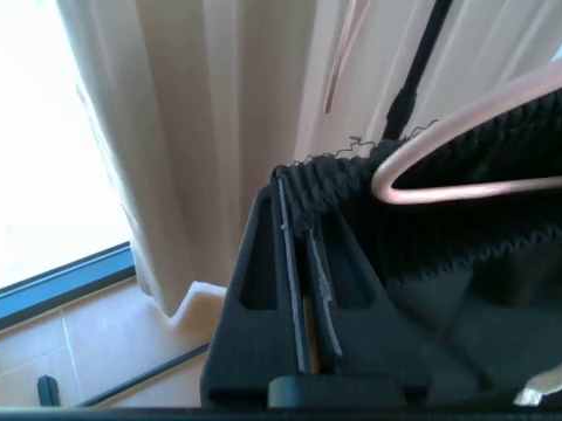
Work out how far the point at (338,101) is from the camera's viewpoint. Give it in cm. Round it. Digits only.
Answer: 90
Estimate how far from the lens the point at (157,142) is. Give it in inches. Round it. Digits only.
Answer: 29
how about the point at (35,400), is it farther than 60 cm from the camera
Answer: Yes
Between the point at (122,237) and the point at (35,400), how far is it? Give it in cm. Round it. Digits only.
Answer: 49
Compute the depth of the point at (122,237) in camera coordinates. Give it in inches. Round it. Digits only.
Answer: 47
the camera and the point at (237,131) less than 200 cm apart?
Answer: Yes
